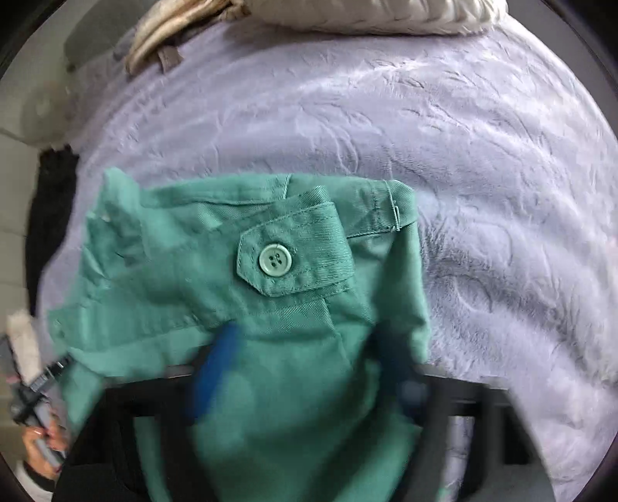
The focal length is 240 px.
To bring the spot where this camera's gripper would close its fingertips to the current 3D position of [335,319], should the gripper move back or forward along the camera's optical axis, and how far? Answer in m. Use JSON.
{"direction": "back", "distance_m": 0.025}

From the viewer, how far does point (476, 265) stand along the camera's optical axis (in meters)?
0.093

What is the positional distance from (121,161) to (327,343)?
308 millimetres

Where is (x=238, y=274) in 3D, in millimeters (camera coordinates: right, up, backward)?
(-31, -7, -110)

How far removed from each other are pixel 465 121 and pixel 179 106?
0.878 ft

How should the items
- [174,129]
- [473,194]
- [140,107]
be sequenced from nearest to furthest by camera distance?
[473,194]
[174,129]
[140,107]

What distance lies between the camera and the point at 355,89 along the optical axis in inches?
5.33

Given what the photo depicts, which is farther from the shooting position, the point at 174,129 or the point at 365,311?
the point at 174,129

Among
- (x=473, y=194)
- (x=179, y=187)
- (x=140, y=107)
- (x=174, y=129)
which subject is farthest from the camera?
(x=140, y=107)

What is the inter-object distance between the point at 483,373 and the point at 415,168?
113 mm

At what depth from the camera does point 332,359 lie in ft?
0.342

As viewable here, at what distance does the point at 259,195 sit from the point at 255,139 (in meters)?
0.048

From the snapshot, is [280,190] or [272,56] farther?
[272,56]

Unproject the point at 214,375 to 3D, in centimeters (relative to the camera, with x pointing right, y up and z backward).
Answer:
(-3.3, -4.3, -7.8)

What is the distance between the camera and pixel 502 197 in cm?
9.2

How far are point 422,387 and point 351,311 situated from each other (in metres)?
0.047

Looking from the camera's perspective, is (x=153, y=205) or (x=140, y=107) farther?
(x=140, y=107)

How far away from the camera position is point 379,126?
122mm

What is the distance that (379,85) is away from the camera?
0.130m

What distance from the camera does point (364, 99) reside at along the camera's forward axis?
0.131 meters

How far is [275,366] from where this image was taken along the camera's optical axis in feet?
0.349

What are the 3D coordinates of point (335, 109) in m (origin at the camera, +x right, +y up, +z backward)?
(0.021, 0.100, -0.135)

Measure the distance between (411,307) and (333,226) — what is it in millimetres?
51

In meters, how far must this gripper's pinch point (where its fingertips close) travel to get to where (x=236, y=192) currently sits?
0.085

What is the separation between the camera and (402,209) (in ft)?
0.331

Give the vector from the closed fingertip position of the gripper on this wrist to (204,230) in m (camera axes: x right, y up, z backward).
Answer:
(-0.060, 0.054, -0.002)

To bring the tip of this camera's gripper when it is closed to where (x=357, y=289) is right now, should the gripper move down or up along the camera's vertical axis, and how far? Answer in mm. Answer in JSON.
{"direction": "up", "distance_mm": 24}
